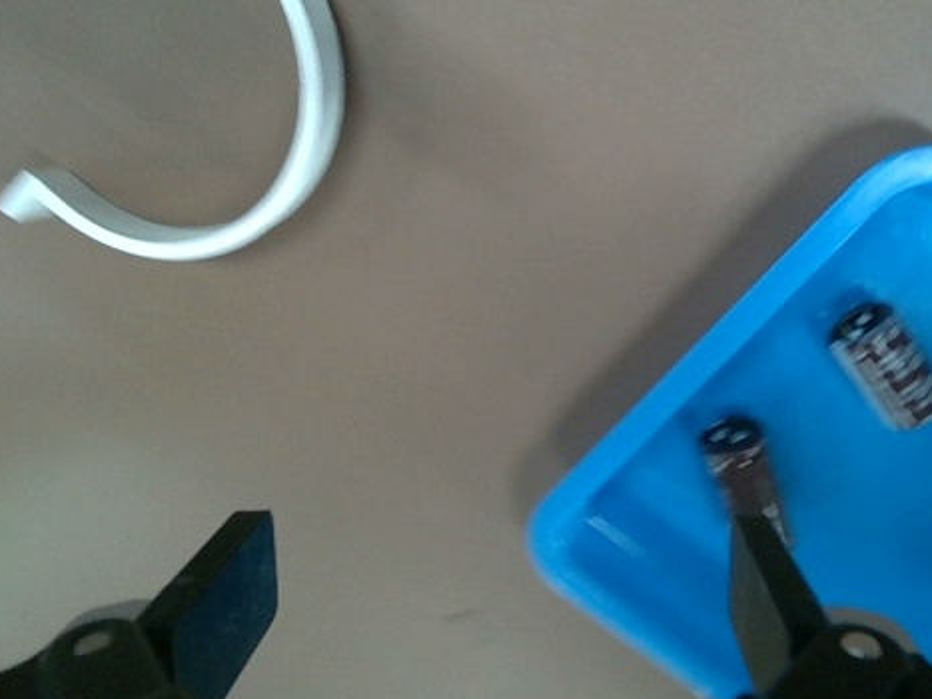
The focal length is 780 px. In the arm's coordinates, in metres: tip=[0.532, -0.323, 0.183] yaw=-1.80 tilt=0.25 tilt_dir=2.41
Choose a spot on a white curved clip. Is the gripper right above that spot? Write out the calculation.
White curved clip: at (322, 92)
Spot straight below the gripper: (580, 274)
Gap right in the image ≈ -0.102 m
Gap up in the image ≈ 0.082 m
Image right, in the arm's axes = (cos(yaw), sin(yaw)) = (cos(-1.80), sin(-1.80)) = (-0.227, -0.974)
Image up, in the arm's axes = (-sin(yaw), cos(yaw)) = (0.974, -0.227)
Move = gap right · image right + gap up · image up = -0.102 · (-0.227, -0.974) + 0.082 · (0.974, -0.227) = (0.103, 0.081) m
Goal = tip + move = (0.532, -0.323) + (0.103, 0.081) = (0.635, -0.242) m
Distance to move = √(0.103² + 0.081²) = 0.131 m
Lined up (within 0.02 m)? 0.131 ≥ 0.02, so no
